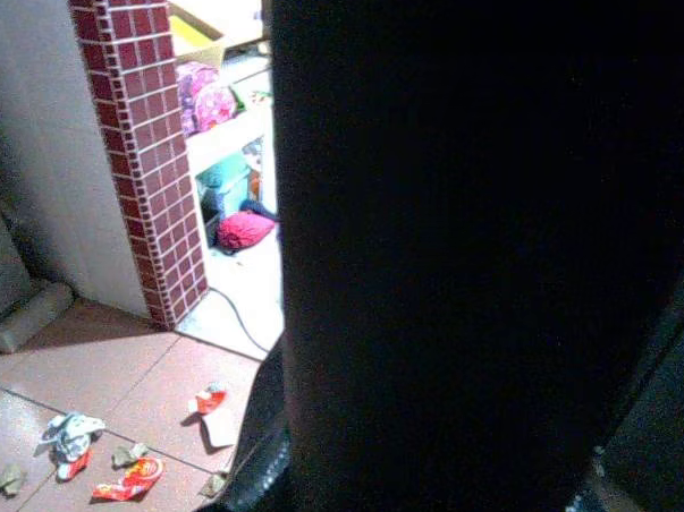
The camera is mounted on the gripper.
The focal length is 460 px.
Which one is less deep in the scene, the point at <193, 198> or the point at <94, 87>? The point at <94, 87>.
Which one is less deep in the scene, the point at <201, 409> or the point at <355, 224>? The point at <355, 224>.
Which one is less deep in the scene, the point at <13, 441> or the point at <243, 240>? The point at <13, 441>.
